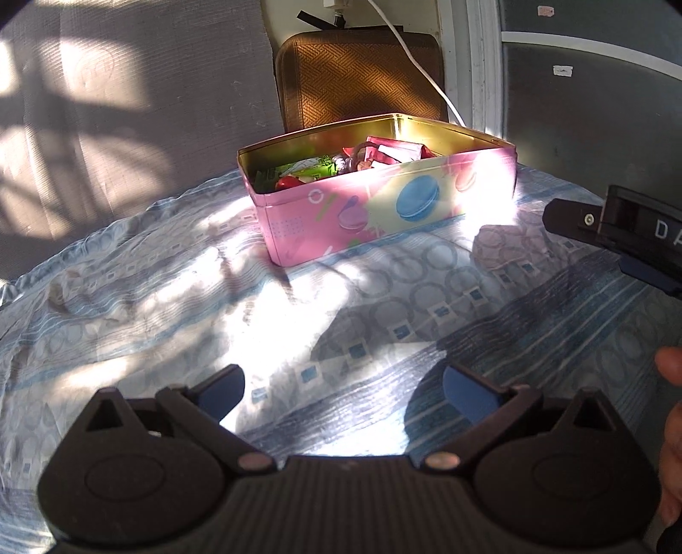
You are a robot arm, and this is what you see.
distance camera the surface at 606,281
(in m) The distance between the lens and the surface at 606,281 is 0.213 meters.
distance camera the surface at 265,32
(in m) The distance between the lens and the surface at 265,32 is 0.384 meters.
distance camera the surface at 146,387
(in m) The distance between the lens and the surface at 146,387 is 0.185 meters.
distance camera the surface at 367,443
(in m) The distance between the lens and the surface at 367,443 is 0.152 meters.
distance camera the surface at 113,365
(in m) The distance between the lens and the surface at 113,365 is 0.205 meters.
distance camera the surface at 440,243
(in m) The distance between the lens and the surface at 440,243 is 0.279 meters.
